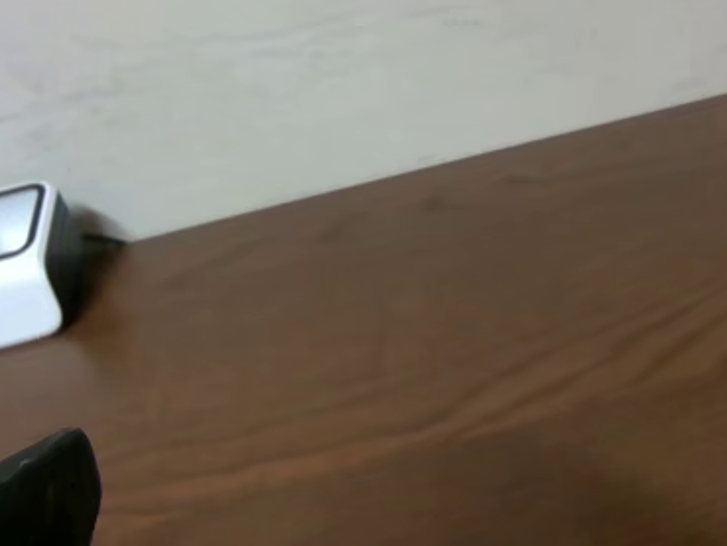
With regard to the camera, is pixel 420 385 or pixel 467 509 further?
pixel 420 385

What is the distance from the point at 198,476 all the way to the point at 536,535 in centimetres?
17.7

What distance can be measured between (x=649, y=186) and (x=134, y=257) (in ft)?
1.445

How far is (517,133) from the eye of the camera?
0.587 metres

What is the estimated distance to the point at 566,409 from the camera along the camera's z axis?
318mm

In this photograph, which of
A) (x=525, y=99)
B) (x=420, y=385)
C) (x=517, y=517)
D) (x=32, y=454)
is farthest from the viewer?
(x=525, y=99)

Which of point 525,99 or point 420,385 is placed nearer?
point 420,385

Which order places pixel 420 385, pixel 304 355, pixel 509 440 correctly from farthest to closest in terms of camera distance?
pixel 304 355, pixel 420 385, pixel 509 440

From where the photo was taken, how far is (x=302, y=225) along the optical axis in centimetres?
56.0

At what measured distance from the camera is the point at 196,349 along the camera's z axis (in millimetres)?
443

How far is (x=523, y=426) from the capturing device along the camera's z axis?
1.034 feet

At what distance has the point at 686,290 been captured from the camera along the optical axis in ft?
1.202

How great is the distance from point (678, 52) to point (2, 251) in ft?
1.945

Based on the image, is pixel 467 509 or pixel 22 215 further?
pixel 22 215

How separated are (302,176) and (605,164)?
27.0cm

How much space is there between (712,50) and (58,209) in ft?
1.943

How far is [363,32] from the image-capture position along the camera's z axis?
1.746ft

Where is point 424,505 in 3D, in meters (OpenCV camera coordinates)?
(0.028, 0.105, 0.292)

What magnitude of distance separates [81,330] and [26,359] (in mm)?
41

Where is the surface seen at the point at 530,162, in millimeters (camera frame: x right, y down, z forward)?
(149, -98, 555)

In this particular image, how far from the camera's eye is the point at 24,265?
1.573ft

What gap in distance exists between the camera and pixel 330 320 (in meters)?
0.433

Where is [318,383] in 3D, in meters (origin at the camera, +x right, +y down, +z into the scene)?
(-0.026, 0.065, 0.382)
